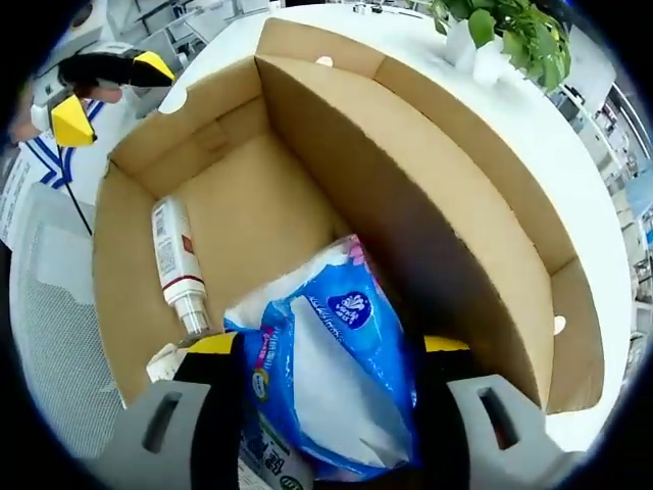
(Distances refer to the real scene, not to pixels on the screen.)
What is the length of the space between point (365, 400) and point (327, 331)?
3.5 centimetres

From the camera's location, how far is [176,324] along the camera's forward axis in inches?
4.58

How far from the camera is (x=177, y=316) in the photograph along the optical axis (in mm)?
121

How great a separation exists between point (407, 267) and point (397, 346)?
41mm

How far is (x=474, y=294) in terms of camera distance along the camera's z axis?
64 mm

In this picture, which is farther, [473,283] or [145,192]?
[145,192]

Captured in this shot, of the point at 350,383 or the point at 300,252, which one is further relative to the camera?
the point at 300,252

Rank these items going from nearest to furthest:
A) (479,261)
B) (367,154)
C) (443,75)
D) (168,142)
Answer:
(479,261) → (367,154) → (168,142) → (443,75)

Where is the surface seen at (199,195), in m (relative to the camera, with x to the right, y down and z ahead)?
(-0.120, -0.044, 0.173)

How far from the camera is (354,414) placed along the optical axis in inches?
2.55

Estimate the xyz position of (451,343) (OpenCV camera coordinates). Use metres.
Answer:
(0.058, 0.048, 0.081)

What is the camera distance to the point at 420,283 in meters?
0.10

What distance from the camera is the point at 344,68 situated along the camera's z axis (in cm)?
17.1

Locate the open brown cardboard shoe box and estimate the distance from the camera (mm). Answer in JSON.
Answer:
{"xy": [448, 184], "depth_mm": 81}

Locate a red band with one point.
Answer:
(182,278)

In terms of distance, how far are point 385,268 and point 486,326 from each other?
2.99 inches

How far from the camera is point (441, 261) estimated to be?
0.248 feet

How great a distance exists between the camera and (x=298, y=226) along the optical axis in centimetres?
15.9

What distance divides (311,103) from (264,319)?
114 mm
